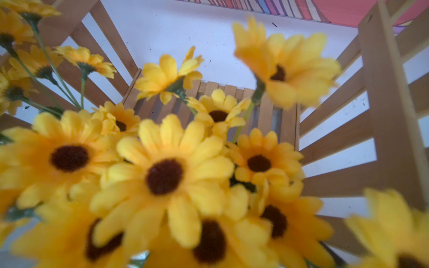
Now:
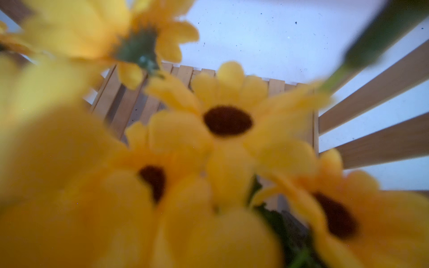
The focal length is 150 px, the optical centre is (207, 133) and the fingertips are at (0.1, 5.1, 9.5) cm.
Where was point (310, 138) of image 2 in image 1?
[292, 139]
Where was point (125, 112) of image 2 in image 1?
[145, 113]
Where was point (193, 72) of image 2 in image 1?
[200, 84]
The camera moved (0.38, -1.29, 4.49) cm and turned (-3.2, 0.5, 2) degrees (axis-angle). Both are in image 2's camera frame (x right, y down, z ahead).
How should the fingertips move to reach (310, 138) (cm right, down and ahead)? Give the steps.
Match in image 1: (292, 139)
Lens distortion: small
With the camera's turn undone = (292, 139) rotated by (3.2, -0.5, -2) degrees = (290, 128)
Disparity in x = 290 − 310 = -20 px
Pixels from centre = 290 − 207 = 83 px
Depth = (focal length × move right − pixels from centre × move ahead) ÷ disparity = (150 × 0.38 − 83 × 4.49) ÷ (-20) = (57 − 372.67) ÷ (-20) = -315.67 ÷ (-20) = 15.8 cm
Right of the camera = (x − centre x) × depth ÷ focal length = (310 − 207) × 15.8 ÷ 150 = 10.8 cm
Down from the camera = (y − centre y) × depth ÷ focal length = (138 − 133) × 15.8 ÷ 150 = 0.5 cm
Offset = (right, down, depth) − fingertips = (10.8, 0.5, 15.8) − (0.1, 5.1, 9.5) = (10.7, -4.6, 6.3) cm
Between the fingers? no
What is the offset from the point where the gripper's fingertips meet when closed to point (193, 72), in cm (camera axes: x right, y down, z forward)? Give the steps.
Match in image 1: (200, 84)
Lens distortion: small
With the camera's turn undone = (200, 84) rotated by (3.2, -0.5, -2) degrees = (197, 75)
Disparity in x = 197 − 193 = 4 px, too small to triangulate
Depth ≈ 21.0 cm
Right of the camera ≈ -2.0 cm
Down from the camera ≈ -7.9 cm
Offset = (right, down, depth) − fingertips = (-2.0, -7.9, 21.0) − (0.1, 5.1, 9.5) = (-2.1, -13.0, 11.5) cm
Between the fingers? no
